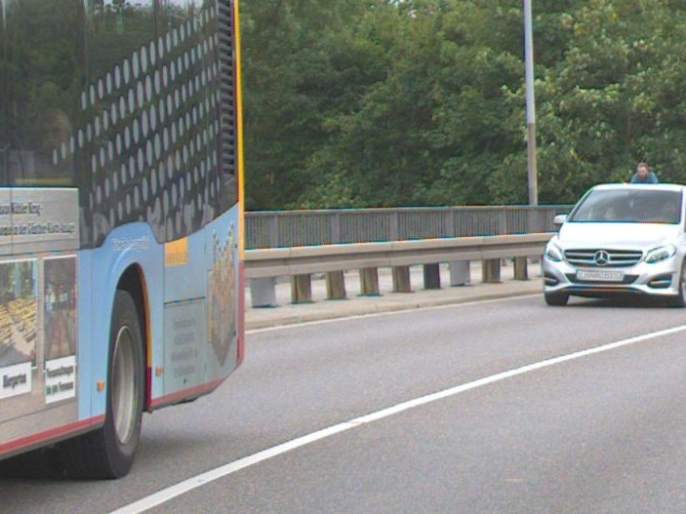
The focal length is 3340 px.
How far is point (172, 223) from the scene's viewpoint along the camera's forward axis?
17.2 metres

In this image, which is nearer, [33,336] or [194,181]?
[33,336]

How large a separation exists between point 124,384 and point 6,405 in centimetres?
210

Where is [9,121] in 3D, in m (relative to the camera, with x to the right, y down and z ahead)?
(-1.73, -0.70, 17.51)

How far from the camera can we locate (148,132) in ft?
56.4

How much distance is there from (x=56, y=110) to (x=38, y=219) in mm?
3062

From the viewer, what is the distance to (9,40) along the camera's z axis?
17408 mm

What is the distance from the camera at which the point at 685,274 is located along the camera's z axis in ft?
136

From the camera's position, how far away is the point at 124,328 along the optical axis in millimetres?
16126

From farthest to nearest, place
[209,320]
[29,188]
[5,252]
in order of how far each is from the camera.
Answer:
1. [209,320]
2. [29,188]
3. [5,252]

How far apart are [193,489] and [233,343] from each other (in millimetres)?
2464

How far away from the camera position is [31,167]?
56.2 ft

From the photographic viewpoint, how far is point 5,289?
14050 mm

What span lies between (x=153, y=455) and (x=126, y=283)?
132cm

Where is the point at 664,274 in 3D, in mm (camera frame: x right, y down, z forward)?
(3964, 219, 41239)

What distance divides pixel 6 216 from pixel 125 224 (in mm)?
2181

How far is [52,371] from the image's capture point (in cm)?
1484

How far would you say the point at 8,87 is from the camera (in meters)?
17.5

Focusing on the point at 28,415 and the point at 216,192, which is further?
the point at 216,192

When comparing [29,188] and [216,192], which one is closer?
[29,188]

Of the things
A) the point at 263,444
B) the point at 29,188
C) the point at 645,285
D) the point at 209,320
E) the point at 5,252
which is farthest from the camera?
the point at 645,285

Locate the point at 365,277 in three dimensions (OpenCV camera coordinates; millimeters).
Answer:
(264, 247, 40003)

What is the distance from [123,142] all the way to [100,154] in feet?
0.45
